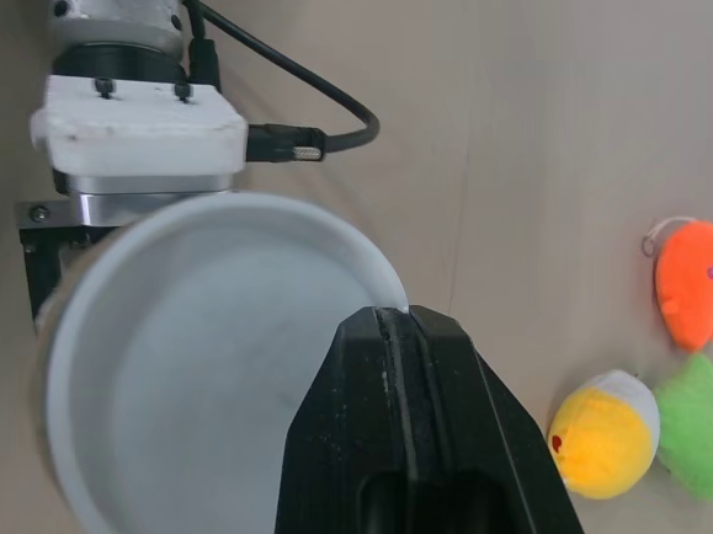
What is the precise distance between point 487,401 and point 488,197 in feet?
0.905

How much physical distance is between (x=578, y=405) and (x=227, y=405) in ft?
0.911

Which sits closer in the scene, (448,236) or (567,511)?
(567,511)

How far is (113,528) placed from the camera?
0.250ft

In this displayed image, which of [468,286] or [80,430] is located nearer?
[80,430]

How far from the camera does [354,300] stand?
104 mm

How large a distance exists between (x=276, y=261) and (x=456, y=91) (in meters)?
0.266

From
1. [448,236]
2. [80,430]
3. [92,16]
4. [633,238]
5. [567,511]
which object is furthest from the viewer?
[633,238]

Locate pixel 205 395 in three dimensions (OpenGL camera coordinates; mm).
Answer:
(-30, -25, -95)

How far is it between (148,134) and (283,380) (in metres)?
0.068

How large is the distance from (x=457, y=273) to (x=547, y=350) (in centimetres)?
8.9

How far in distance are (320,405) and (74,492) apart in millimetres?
42

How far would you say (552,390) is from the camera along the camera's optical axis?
324 millimetres

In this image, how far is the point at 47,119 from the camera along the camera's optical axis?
0.112 metres

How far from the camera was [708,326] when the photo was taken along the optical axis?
383 millimetres

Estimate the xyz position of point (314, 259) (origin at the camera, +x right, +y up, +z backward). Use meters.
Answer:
(-0.009, 0.002, -0.101)

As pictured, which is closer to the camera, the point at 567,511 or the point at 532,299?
the point at 567,511

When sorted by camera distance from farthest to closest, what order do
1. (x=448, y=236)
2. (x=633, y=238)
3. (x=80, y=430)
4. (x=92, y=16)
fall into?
(x=633, y=238) → (x=448, y=236) → (x=92, y=16) → (x=80, y=430)

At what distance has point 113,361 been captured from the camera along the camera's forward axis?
0.085 metres

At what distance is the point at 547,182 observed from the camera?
1.163ft

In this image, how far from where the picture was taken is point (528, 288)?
1.078ft

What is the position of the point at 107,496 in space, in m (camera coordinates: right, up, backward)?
(-0.041, -0.038, -0.078)

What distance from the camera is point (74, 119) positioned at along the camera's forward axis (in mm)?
112
